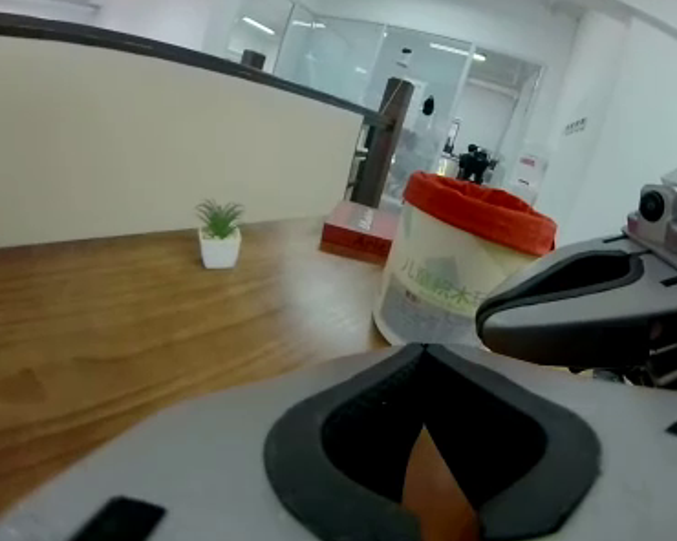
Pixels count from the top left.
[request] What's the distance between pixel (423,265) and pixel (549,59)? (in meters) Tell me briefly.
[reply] The 3D distance between pixel (423,265) and pixel (549,59) comes to 3.57 m.
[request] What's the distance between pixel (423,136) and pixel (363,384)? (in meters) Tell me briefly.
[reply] The 3D distance between pixel (423,136) and pixel (363,384) comes to 3.69 m.
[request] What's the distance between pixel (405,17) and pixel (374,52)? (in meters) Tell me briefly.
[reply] The 3D distance between pixel (405,17) and pixel (374,52) comes to 0.63 m.
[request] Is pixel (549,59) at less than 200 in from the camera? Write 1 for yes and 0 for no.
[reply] 1
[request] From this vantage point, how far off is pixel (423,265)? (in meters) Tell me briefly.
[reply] Pixel (423,265) sits 0.27 m from the camera.
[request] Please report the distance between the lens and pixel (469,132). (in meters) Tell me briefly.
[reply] Pixel (469,132) sits 3.19 m from the camera.
